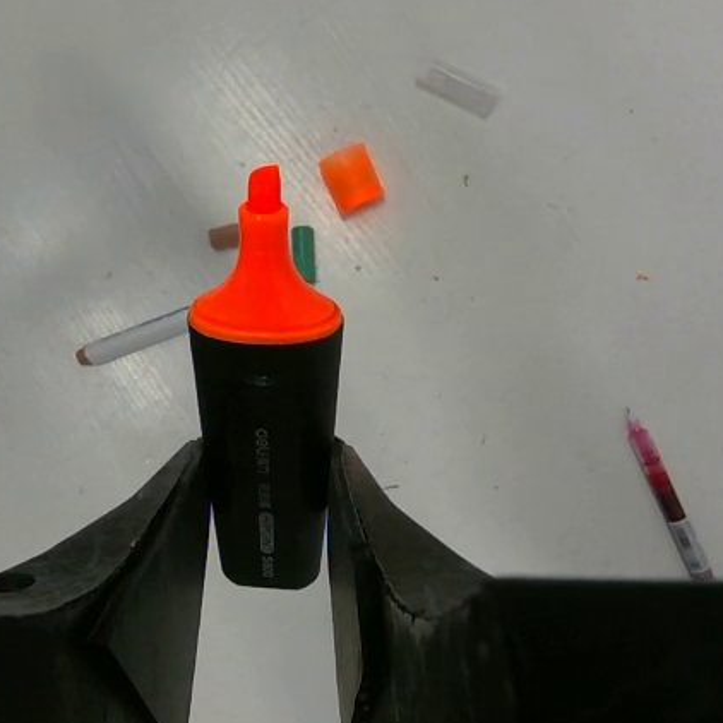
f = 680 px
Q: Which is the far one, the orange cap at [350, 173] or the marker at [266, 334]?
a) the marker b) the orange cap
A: b
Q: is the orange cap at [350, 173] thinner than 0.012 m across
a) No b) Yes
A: a
